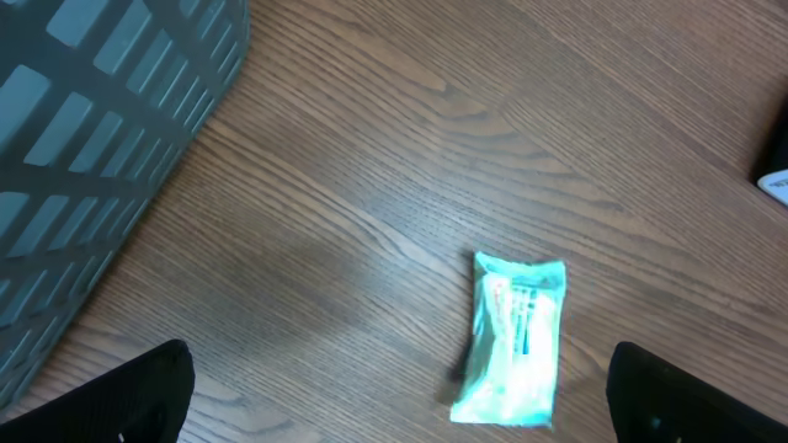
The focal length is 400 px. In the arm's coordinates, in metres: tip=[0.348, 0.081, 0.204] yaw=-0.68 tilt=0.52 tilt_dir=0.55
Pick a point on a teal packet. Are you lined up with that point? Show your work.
Teal packet: at (507, 393)
Going straight down, the gripper lands at: (342, 276)
Gap right in the picture: about 0.122 m
Gap up in the picture: about -0.086 m
Picture right, in the arm's axes = (cos(yaw), sin(yaw)) = (cos(-0.68), sin(-0.68)) = (0.778, -0.629)
Picture up, in the arm's axes = (-sin(yaw), cos(yaw)) = (0.629, 0.778)
Move = gap right * picture right + gap up * picture up = 0.122 * (0.778, -0.629) + (-0.086) * (0.629, 0.778) = (0.041, -0.144) m
Goal = tip + move = (0.348, 0.081) + (0.041, -0.144) = (0.389, -0.063) m
Distance to move = sqrt(0.041^2 + (-0.144)^2) = 0.150 m
Lined up (within 0.02 m)? 0.150 >= 0.02, so no
